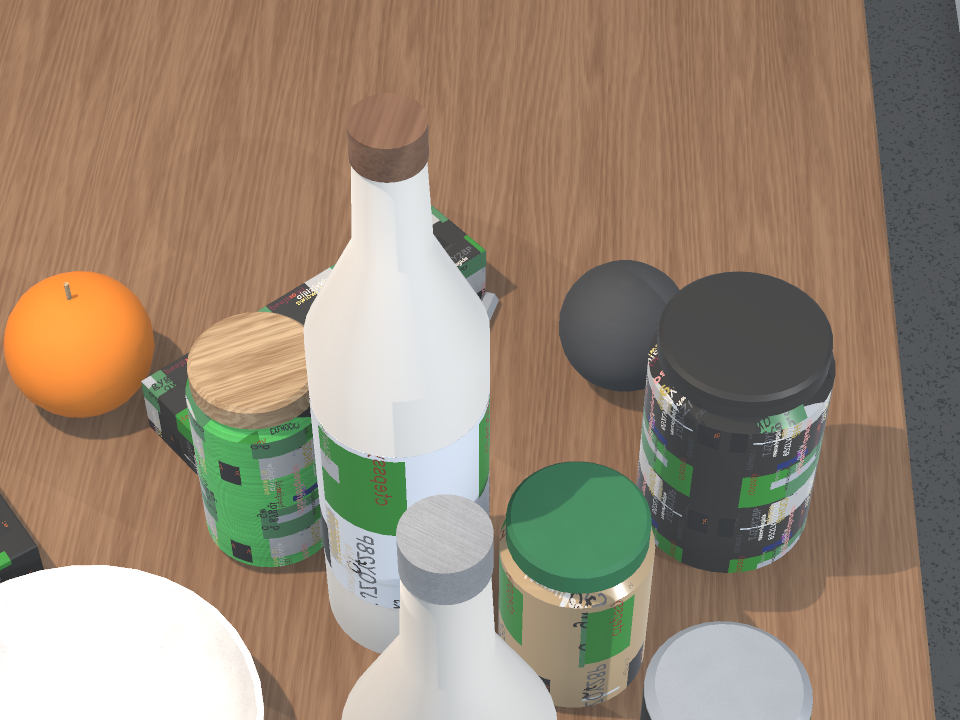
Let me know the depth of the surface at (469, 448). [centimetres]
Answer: 86.6
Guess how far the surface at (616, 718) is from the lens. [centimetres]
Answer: 94.1
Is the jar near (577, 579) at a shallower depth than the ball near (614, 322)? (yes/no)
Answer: Yes
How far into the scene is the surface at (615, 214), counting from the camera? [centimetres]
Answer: 115.0
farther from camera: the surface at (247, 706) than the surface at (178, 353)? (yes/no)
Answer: No
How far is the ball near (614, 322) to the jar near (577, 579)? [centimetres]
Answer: 19.0
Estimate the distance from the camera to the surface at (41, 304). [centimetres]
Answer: 101.6
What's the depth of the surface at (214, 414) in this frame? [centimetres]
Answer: 91.3
